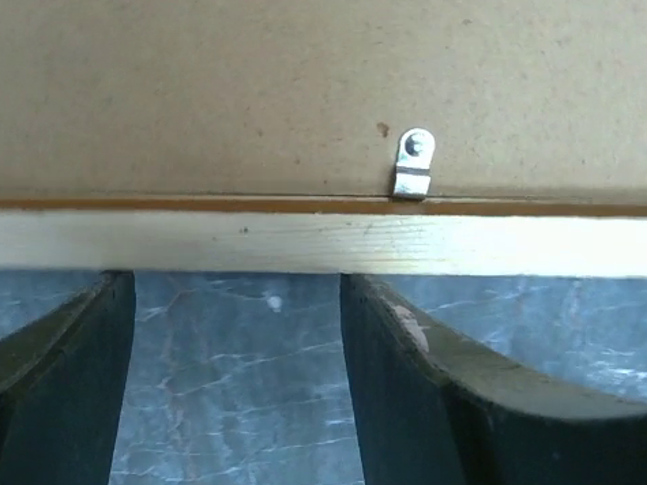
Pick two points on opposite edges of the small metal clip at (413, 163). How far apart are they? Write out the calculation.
Real size ≈ 1.7 cm
Edges: (409, 197), (419, 128)
Size in pixels = √((419 − 409)² + (197 − 128)²) = 70 px
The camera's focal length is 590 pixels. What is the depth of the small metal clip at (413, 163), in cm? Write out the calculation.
Depth = focal length × real size / size in pixels = 590 × 1.7 / 70 = 14.3 cm
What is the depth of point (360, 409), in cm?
12.4
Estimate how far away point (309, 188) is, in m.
0.14
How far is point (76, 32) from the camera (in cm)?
13.4
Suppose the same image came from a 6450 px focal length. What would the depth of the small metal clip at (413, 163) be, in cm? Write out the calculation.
Depth = focal length × real size / size in pixels = 6450 × 1.7 / 70 = 156.6 cm
